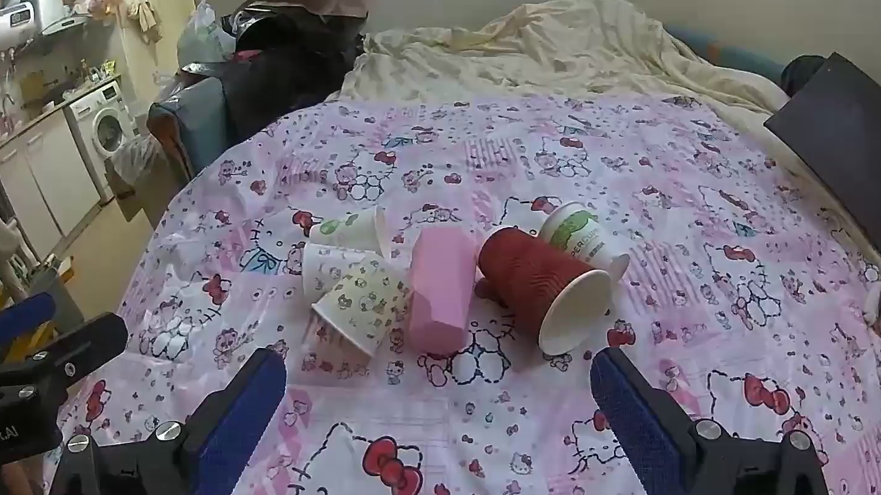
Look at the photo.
In the frame, which way do you look from the patterned paper cup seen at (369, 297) to find the pink cartoon-print cloth seen at (410, 490): down or up? Answer in JSON. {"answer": "down"}
Quick check: is the patterned paper cup less than 30 mm wide? Answer in JSON. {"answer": false}
